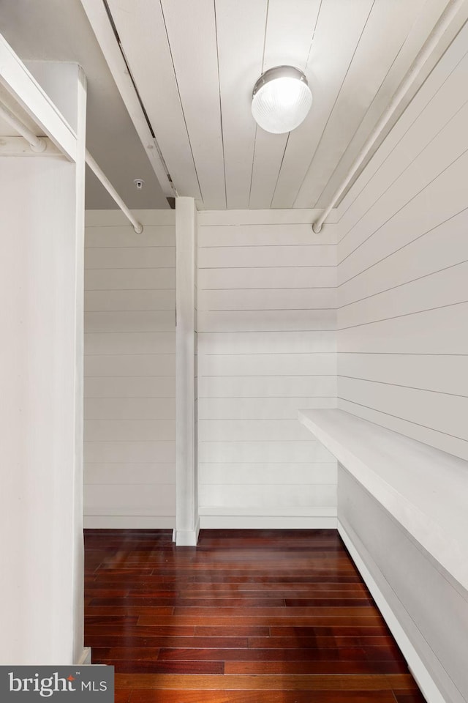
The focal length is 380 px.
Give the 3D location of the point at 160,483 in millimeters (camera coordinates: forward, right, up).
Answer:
(3047, -594, -1066)

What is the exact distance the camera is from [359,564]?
7.76 ft

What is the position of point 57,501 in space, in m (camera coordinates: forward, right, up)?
(1.49, -0.70, -0.59)

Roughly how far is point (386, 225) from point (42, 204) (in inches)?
63.4

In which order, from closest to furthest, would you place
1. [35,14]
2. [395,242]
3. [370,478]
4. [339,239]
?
[370,478] < [35,14] < [395,242] < [339,239]

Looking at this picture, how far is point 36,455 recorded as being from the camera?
1.50 meters

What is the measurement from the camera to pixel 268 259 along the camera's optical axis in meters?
2.96

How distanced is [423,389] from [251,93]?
1.44 m

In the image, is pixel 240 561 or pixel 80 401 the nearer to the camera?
pixel 80 401

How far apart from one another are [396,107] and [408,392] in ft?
3.99

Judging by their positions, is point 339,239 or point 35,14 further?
point 339,239

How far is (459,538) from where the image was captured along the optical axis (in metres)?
0.68

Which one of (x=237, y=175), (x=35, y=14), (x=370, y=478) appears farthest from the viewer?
(x=237, y=175)

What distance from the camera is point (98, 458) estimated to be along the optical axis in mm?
3064

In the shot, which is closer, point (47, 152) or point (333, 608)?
point (47, 152)

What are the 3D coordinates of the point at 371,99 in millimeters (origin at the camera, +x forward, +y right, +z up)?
(1646, 601, 1099)

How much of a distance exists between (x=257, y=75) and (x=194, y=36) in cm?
29

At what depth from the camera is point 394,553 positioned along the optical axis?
1847 millimetres

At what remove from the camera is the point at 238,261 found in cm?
296

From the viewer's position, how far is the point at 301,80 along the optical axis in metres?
1.45

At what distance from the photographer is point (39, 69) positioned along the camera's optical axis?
157 centimetres

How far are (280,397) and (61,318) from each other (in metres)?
1.85

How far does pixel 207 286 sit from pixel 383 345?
1.48 meters
